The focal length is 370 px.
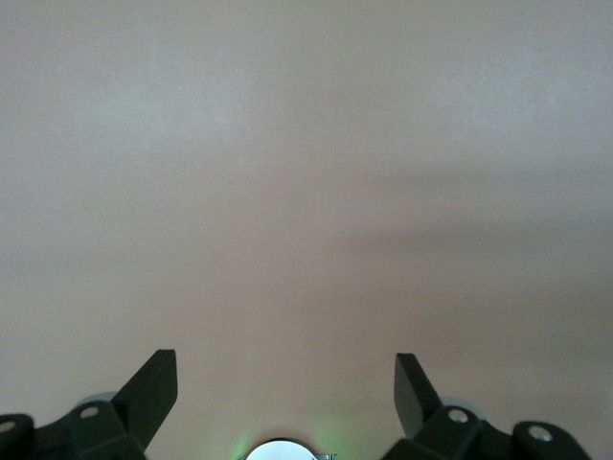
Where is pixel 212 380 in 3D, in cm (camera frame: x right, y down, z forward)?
(-17.3, 26.1, 65.8)

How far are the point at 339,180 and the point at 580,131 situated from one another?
1.247ft

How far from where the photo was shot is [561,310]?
63.1cm

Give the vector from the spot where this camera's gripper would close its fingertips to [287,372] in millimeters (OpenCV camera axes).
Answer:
(-28, 182, 491)

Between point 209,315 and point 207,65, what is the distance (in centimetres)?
39.7

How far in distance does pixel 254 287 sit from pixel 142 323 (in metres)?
0.20

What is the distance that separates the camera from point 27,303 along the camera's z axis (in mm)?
622

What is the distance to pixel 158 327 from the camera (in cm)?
63.4

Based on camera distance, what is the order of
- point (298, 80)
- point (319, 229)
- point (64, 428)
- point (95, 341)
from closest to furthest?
point (64, 428), point (298, 80), point (319, 229), point (95, 341)

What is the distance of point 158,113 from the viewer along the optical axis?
0.56 metres

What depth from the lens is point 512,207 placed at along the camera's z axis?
1.947 ft

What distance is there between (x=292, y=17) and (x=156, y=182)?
1.048ft

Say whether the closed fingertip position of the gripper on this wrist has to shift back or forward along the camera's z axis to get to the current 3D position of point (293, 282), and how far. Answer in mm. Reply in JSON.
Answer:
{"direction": "forward", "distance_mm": 454}

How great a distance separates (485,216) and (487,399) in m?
0.34

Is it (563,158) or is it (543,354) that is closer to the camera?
(563,158)

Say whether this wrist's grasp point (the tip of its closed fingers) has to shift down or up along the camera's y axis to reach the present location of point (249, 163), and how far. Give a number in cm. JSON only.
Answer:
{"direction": "up", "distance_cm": 17.2}

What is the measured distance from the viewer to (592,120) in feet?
1.85

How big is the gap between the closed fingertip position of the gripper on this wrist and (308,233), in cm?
44.1

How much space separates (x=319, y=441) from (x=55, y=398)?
0.49 metres

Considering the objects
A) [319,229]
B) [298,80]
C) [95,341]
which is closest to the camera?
[298,80]

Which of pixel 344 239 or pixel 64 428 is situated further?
pixel 344 239

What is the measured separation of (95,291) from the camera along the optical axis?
619 mm

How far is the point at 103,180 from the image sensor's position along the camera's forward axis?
1.900ft

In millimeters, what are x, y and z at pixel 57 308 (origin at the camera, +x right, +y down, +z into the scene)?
(-427, 126, 625)

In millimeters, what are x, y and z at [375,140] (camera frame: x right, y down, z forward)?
(102, -144, 570)

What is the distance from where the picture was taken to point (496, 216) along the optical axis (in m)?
0.60

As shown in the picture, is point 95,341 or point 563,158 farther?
point 95,341
